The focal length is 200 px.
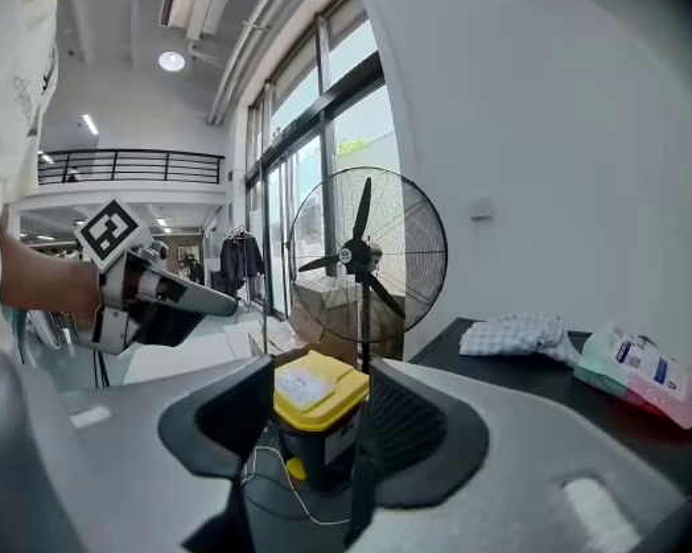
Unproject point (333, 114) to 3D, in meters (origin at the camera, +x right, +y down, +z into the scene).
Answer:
(-0.085, -1.574, 1.598)

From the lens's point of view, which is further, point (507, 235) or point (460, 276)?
point (460, 276)

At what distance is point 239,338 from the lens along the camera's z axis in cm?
216.7

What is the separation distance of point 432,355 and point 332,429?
1.443 feet

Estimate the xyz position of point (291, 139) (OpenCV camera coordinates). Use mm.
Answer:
(-632, -1663, 2045)

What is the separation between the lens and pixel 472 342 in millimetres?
386

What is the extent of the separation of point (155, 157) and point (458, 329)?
567.6cm

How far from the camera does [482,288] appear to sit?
774mm

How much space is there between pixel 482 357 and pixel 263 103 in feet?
14.306

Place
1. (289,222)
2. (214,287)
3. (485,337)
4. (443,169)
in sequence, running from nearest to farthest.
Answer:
(485,337), (443,169), (289,222), (214,287)

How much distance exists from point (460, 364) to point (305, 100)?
2819mm

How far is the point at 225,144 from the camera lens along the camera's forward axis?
3.636 m

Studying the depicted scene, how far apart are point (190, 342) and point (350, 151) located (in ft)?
9.116

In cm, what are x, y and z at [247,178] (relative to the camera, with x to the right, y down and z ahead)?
(-181.8, -183.4, 321.2)

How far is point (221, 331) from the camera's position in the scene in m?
2.377

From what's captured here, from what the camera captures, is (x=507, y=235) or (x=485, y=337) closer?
(x=485, y=337)

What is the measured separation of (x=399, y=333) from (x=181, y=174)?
16.920 ft

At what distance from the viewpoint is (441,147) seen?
78.1cm

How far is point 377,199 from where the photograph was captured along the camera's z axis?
773 millimetres

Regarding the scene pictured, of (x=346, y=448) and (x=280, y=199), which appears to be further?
(x=280, y=199)

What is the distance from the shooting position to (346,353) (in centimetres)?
140.8

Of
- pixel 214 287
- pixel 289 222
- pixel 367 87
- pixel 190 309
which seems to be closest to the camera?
pixel 190 309

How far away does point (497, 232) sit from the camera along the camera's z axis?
2.297 feet
